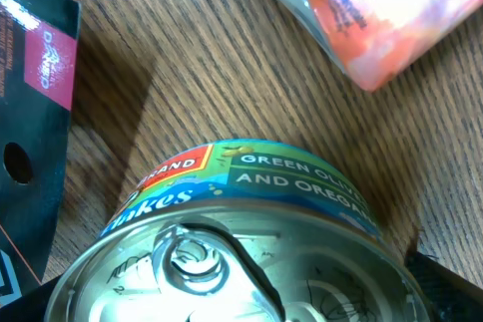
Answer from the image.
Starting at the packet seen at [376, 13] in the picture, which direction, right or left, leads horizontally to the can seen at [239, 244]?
Left
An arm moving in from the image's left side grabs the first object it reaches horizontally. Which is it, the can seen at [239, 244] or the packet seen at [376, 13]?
The can
